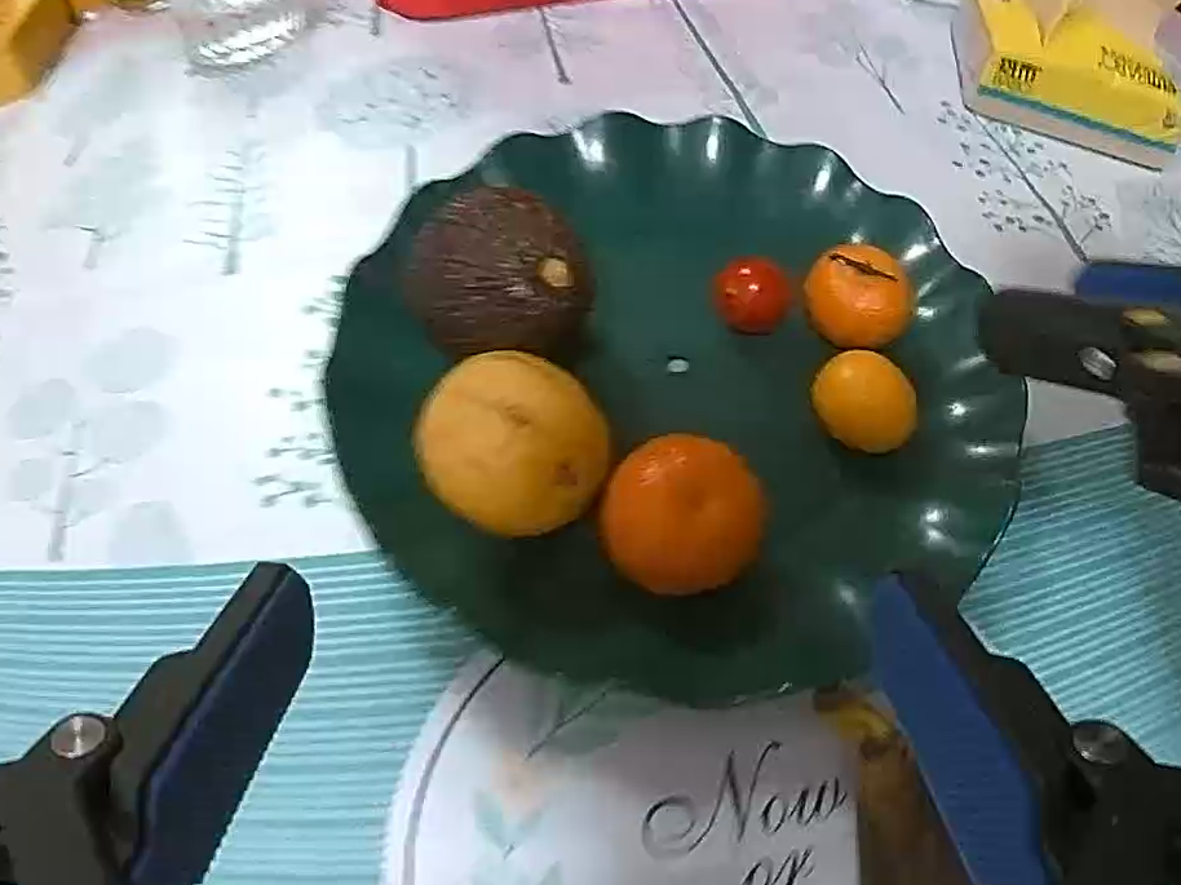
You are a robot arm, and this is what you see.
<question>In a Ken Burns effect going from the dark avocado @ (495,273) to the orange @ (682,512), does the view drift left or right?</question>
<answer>right</answer>
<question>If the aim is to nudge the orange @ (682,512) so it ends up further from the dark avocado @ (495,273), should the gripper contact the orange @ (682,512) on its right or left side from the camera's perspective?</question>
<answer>left</answer>
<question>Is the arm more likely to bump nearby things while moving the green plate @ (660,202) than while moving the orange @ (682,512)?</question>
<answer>yes</answer>
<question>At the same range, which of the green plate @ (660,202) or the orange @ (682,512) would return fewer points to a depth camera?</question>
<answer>the orange</answer>
